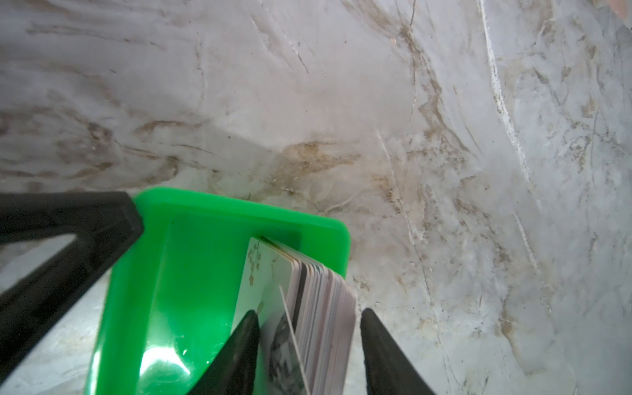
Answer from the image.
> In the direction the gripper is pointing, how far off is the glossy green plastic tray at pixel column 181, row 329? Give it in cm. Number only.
1.3
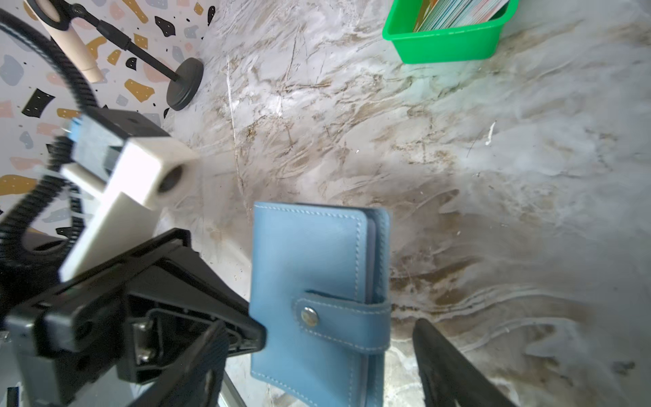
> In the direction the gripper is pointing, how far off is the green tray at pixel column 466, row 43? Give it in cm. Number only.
15.5
